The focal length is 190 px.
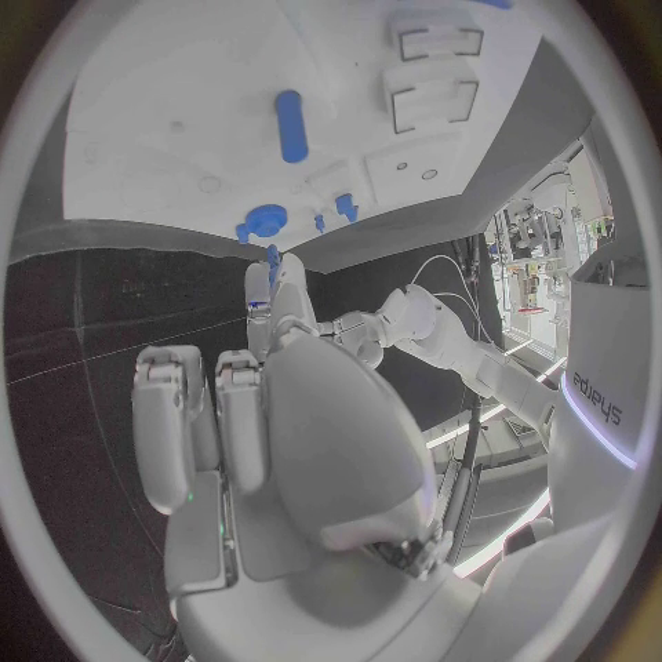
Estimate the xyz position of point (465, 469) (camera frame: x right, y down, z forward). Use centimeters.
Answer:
(47.6, 38.0, 45.8)

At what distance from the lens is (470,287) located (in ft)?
2.190

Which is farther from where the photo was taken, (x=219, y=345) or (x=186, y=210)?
(x=219, y=345)

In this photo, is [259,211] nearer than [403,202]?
Yes

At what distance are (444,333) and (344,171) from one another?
325mm

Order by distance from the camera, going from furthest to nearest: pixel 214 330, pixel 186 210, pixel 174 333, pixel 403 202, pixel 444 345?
1. pixel 214 330
2. pixel 174 333
3. pixel 444 345
4. pixel 403 202
5. pixel 186 210

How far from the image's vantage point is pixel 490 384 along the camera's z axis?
1.220 feet

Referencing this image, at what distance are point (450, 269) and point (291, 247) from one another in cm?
82.0

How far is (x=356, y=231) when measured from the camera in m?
0.396

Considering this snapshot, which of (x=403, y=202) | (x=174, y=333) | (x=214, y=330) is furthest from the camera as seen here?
(x=214, y=330)

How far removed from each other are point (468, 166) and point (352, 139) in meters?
0.177

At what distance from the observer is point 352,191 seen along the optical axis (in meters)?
0.223

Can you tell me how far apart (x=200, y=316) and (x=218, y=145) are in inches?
27.91

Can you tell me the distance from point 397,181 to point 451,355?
1.052ft

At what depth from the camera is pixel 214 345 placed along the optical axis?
0.707 m

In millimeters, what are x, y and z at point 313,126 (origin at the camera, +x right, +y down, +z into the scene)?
(-9, -129, 113)

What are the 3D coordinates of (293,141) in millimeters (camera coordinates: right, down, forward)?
(-18, -87, 85)

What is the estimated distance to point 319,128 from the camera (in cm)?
11.8

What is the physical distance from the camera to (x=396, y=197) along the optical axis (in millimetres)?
259

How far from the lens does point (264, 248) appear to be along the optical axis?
381 millimetres

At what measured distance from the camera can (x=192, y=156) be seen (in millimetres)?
102

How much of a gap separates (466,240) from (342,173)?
0.788 m

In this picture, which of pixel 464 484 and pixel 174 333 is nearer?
pixel 464 484
